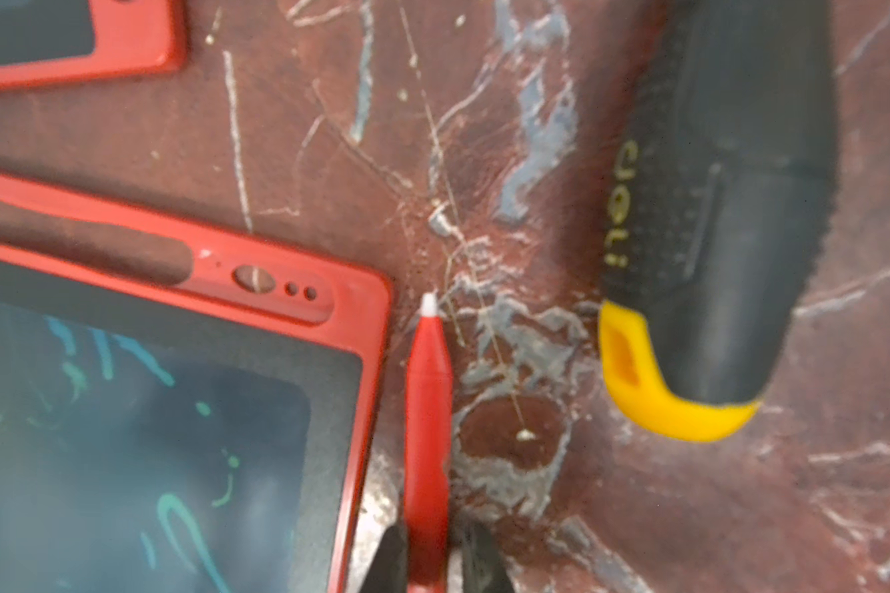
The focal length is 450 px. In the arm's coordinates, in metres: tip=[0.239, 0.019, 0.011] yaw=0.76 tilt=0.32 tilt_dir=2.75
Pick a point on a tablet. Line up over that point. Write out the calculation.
Tablet: at (85, 443)
Where the gripper would land: (434, 548)
Error right in the picture ≈ -0.080 m
Error up in the picture ≈ 0.016 m
Picture right, in the arm's axes = (cos(yaw), sin(yaw)) = (cos(0.76), sin(0.76)) = (0.725, 0.689)
Picture up, in the arm's axes = (-sin(yaw), cos(yaw)) = (-0.689, 0.725)
Move = error right * picture right + error up * picture up = -0.080 * (0.725, 0.689) + 0.016 * (-0.689, 0.725) = (-0.069, -0.044) m
Target = tip + move = (0.239, 0.019) + (-0.069, -0.044) = (0.170, -0.025) m
Distance to move = sqrt((-0.069)^2 + (-0.044)^2) = 0.082 m
Lined up already (within 0.02 m)? 0.082 >= 0.02, so no
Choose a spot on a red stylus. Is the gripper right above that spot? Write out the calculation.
Red stylus: at (427, 449)
Where the gripper would land: (434, 548)
Error right in the picture ≈ -0.001 m
Error up in the picture ≈ 0.023 m
Picture right, in the arm's axes = (cos(yaw), sin(yaw)) = (cos(0.76), sin(0.76)) = (0.725, 0.689)
Picture up, in the arm's axes = (-sin(yaw), cos(yaw)) = (-0.689, 0.725)
Move = error right * picture right + error up * picture up = -0.001 * (0.725, 0.689) + 0.023 * (-0.689, 0.725) = (-0.017, 0.016) m
Target = tip + move = (0.239, 0.019) + (-0.017, 0.016) = (0.222, 0.035) m
Distance to move = sqrt((-0.017)^2 + 0.016^2) = 0.023 m
Lined up (within 0.02 m)? 0.023 >= 0.02, so no
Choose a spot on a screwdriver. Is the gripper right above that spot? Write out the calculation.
Screwdriver: at (720, 202)
Where the gripper would land: (434, 548)
Error right in the picture ≈ 0.037 m
Error up in the picture ≈ 0.067 m
Picture right, in the arm's axes = (cos(yaw), sin(yaw)) = (cos(0.76), sin(0.76)) = (0.725, 0.689)
Picture up, in the arm's axes = (-sin(yaw), cos(yaw)) = (-0.689, 0.725)
Move = error right * picture right + error up * picture up = 0.037 * (0.725, 0.689) + 0.067 * (-0.689, 0.725) = (-0.019, 0.074) m
Target = tip + move = (0.239, 0.019) + (-0.019, 0.074) = (0.220, 0.093) m
Distance to move = sqrt((-0.019)^2 + 0.074^2) = 0.076 m
Lined up (within 0.02 m)? 0.076 >= 0.02, so no
